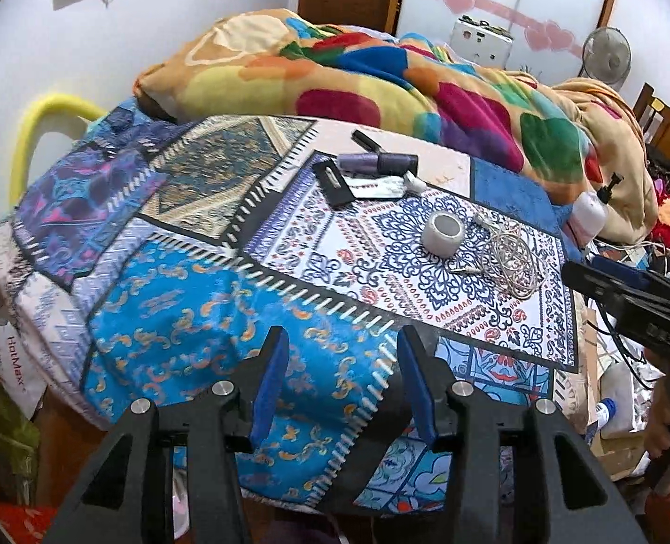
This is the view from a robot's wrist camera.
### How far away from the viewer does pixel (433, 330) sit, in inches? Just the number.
8.3

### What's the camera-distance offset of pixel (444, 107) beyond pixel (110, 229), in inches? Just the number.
5.8

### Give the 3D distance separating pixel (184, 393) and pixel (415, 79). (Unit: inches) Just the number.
21.6

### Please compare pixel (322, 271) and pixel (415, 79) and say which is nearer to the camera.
pixel (322, 271)

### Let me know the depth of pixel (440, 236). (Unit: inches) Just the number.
9.1

